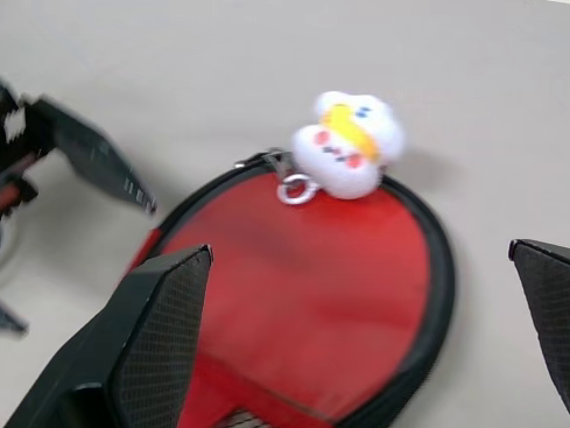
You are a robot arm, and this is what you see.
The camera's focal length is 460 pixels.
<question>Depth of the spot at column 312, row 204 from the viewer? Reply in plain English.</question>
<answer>Looking through the camera, the spot at column 312, row 204 is about 27.5 centimetres away.</answer>
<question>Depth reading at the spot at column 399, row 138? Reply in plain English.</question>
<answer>The estimated depth of the spot at column 399, row 138 from the camera is 26.6 centimetres.</answer>
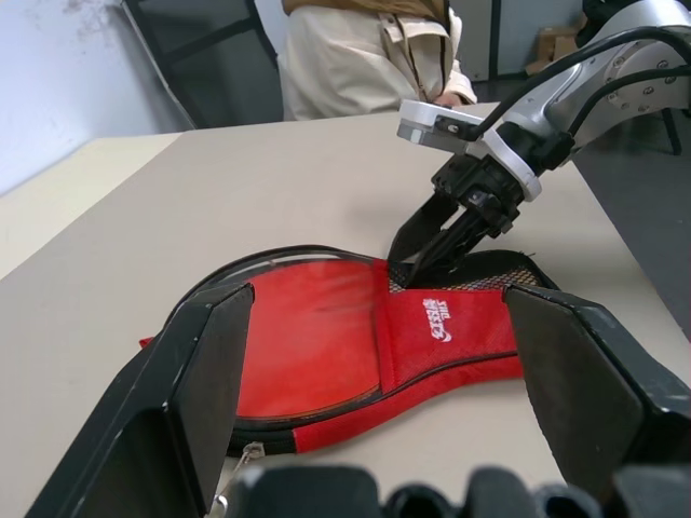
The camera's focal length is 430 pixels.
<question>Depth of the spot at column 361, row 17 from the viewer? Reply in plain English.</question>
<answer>Looking through the camera, the spot at column 361, row 17 is about 79.9 centimetres away.</answer>
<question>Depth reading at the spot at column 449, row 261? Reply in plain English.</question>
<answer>The estimated depth of the spot at column 449, row 261 from the camera is 31.5 centimetres.</answer>
